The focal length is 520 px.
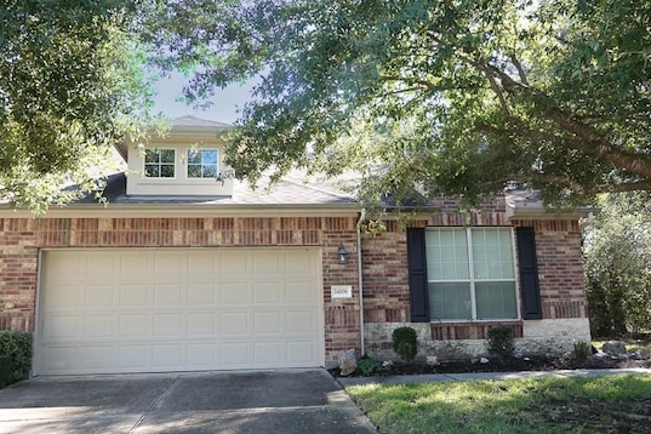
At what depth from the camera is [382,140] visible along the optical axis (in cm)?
839

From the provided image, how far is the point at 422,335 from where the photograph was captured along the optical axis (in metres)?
10.0

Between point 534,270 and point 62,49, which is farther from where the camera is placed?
point 534,270

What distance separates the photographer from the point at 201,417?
20.0 feet

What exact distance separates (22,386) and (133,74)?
5522mm

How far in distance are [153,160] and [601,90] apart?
7.92 meters

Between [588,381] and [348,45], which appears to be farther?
[588,381]

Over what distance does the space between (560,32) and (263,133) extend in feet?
12.4

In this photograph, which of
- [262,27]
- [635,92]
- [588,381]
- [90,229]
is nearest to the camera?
[635,92]

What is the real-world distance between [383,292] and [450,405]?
12.6 ft

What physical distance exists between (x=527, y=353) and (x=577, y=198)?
161 inches

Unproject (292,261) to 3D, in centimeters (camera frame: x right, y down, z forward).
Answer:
(-63, 86, 1000)

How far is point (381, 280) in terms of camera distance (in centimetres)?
1013

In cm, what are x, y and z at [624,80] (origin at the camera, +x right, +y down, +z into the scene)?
(229, -104, 411)

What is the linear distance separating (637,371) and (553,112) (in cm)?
570

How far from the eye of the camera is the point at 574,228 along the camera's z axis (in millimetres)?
10959

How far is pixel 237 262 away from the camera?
981cm

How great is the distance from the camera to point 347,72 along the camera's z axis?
15.7 feet

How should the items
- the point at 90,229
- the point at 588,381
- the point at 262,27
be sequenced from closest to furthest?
1. the point at 262,27
2. the point at 588,381
3. the point at 90,229

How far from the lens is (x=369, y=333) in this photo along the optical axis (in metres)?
9.87

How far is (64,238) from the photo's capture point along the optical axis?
9.21m

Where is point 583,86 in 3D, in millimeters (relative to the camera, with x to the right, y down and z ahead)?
(2392, -1207, 4966)

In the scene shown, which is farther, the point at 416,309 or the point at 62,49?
the point at 416,309
